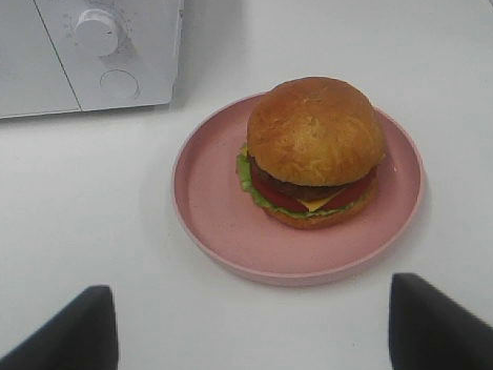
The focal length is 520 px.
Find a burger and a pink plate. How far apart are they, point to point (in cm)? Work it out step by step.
Burger: pixel (312, 152), depth ≈ 36.8 cm
Pink plate: pixel (254, 245), depth ≈ 42.0 cm
Difference in the image plane ≈ 8.2 cm
Depth difference = 42.0 - 36.8 = 5.2 cm
Total distance = sqrt(difference in the image plane^2 + depth difference^2) = sqrt(8.2^2 + 5.2^2) = 9.7 cm
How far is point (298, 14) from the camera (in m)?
0.66
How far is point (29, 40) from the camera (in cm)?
47.1
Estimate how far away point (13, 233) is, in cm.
45.6
